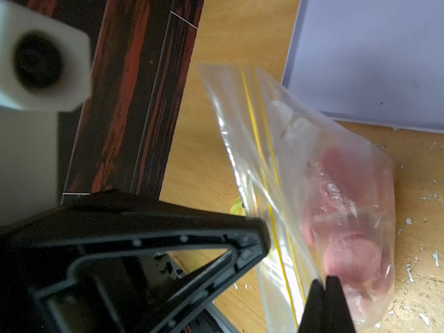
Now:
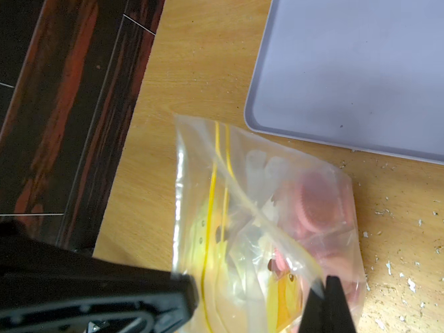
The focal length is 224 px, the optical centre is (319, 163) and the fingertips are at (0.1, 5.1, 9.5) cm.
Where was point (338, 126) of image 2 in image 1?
[377, 103]
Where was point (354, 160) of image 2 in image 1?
[396, 140]
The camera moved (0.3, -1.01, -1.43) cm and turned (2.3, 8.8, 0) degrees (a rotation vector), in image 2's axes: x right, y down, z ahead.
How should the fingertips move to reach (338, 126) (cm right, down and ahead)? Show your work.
Match in image 1: (377, 103)
Lens distortion: small, but non-square pixels can throw off triangulation
Depth by eye ≈ 27.8 cm
Right of the camera ≈ 2.3 cm
Down from the camera ≈ -4.3 cm
Offset = (right, down, depth) − fingertips = (2.3, -4.3, 27.8) − (0.1, 5.1, 9.5) = (2.2, -9.4, 18.3) cm
Between the fingers? no
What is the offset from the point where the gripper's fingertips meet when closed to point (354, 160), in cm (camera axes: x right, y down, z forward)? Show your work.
Match in image 1: (396, 140)
Lens distortion: small, but non-square pixels can throw off triangulation
Depth by eye ≈ 26.4 cm
Right of the camera = (x − centre x) × depth ÷ focal length = (354 − 319) × 26.4 ÷ 224 = 4.1 cm
Down from the camera = (y − centre y) × depth ÷ focal length = (160 − 163) × 26.4 ÷ 224 = -0.4 cm
Offset = (right, down, depth) − fingertips = (4.1, -0.4, 26.4) − (0.1, 5.1, 9.5) = (4.0, -5.5, 16.9) cm
Between the fingers? no
